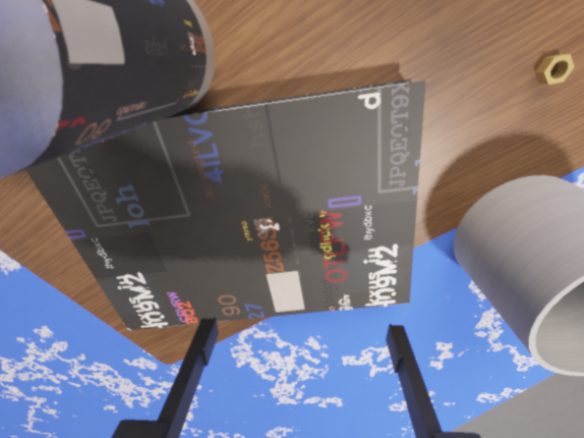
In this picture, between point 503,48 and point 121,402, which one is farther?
point 121,402

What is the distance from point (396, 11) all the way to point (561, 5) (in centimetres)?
8.1

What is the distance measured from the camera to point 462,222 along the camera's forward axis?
0.189m

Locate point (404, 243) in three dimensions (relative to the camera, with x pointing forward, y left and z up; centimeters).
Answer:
(17.7, -7.4, -1.6)

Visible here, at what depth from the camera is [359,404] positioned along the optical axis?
12.12 inches

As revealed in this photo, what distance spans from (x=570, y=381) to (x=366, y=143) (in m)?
2.291

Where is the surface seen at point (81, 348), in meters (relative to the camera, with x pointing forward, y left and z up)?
(0.272, 0.199, -0.124)

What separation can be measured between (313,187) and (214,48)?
9.0cm

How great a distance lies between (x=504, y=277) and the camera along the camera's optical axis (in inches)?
5.82

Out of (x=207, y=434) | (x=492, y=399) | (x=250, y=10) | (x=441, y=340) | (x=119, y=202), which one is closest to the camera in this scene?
(x=250, y=10)

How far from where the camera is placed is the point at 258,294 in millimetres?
203

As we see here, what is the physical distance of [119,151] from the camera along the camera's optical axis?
0.508 feet

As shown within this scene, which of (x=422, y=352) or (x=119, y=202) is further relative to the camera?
(x=422, y=352)

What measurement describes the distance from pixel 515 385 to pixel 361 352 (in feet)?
0.581

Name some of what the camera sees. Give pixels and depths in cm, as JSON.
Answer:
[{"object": "book", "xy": [249, 207], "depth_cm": 16.8}, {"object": "nut", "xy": [560, 72], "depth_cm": 14.2}, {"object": "mug", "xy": [543, 261], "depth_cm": 12.9}]

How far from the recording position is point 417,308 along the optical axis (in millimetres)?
234

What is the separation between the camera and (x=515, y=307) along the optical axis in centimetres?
14.0

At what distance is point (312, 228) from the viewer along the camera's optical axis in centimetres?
17.4
